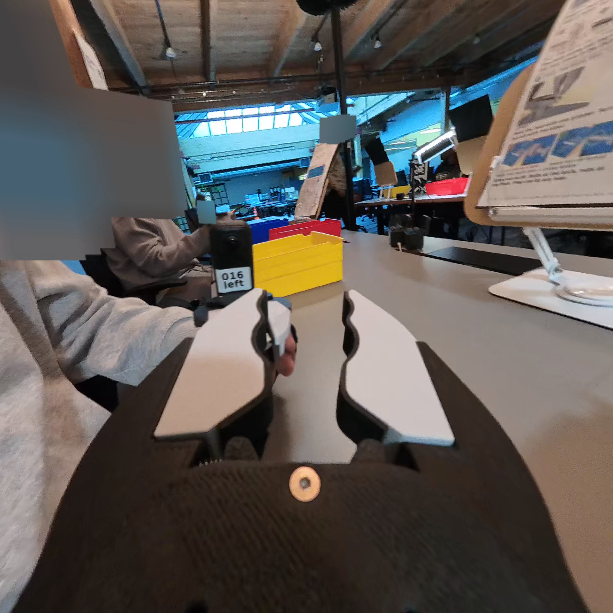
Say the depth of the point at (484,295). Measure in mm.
453mm
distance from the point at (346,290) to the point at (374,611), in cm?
56.3cm
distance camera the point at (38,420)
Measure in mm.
217mm
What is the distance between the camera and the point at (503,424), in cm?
22.8cm
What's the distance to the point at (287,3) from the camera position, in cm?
370.5cm
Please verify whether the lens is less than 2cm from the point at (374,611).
no
